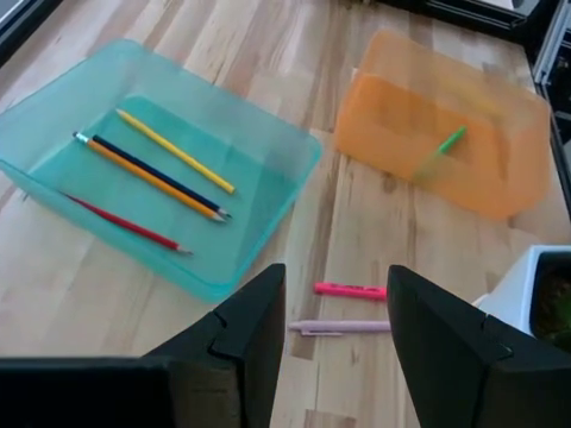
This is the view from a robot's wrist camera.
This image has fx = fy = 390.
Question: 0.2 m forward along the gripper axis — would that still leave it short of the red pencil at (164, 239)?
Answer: yes

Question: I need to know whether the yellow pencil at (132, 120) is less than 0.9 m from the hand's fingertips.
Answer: yes

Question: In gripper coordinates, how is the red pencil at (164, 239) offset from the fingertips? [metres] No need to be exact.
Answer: 0.15 m to the left / 0.09 m down / 0.25 m forward

